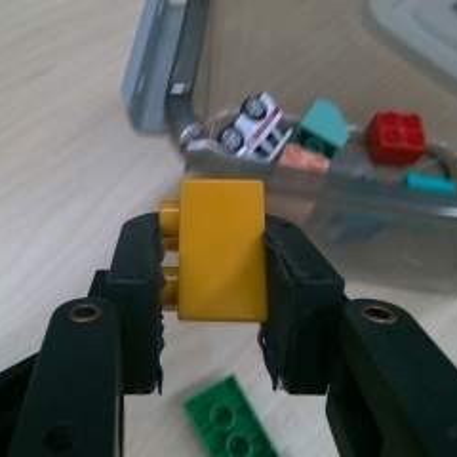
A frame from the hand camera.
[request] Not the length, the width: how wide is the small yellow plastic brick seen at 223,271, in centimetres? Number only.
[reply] 1.8
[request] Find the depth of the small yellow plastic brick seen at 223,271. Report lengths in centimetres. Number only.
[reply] 9.1
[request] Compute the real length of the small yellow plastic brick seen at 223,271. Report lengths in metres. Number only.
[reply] 0.032
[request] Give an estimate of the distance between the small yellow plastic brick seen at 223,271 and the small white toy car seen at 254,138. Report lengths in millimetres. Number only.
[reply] 188
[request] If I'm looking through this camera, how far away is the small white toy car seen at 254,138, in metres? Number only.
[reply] 0.262
